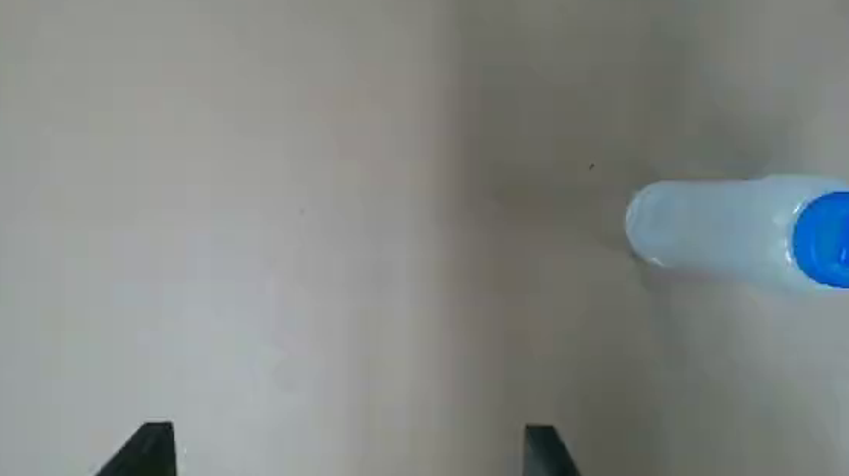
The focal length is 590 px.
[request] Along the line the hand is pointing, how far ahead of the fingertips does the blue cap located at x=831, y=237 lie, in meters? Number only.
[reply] 0.212
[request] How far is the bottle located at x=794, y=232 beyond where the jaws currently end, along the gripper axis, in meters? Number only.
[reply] 0.231
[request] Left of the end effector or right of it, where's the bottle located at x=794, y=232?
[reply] right
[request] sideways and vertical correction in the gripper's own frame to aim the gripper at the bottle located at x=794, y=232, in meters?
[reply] 0.268 right, 0.028 up
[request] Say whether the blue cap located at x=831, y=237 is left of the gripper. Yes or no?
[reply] No.
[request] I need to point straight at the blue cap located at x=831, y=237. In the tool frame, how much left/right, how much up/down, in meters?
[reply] 0.278 right, 0.027 up
